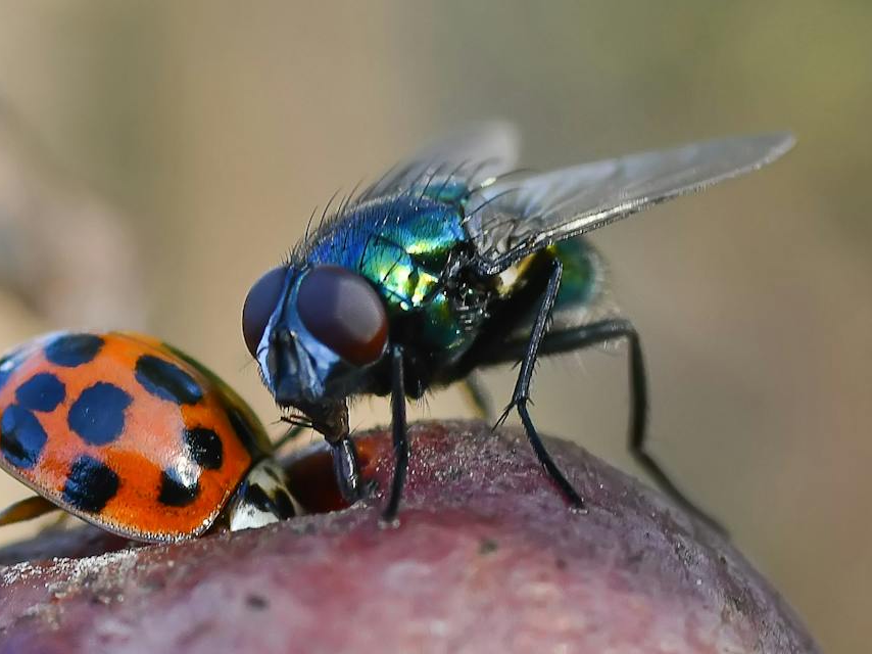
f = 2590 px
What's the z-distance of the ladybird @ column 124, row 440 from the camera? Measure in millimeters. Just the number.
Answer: 45
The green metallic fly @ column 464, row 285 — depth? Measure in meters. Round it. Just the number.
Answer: 0.05
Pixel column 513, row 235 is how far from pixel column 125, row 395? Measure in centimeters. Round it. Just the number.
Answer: 1
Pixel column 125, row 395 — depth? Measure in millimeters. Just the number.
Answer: 46
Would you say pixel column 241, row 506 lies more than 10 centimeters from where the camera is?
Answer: No
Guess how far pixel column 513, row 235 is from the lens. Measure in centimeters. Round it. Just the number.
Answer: 5
